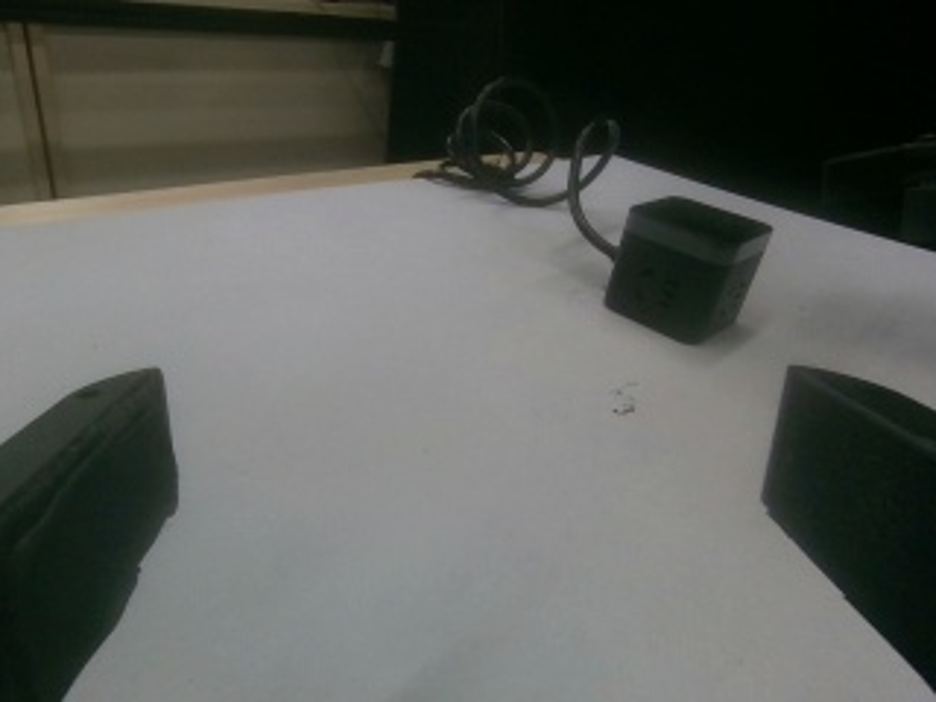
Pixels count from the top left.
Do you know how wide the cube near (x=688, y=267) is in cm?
roughly 7.2 centimeters
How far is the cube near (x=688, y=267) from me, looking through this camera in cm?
roughly 31.3 centimeters
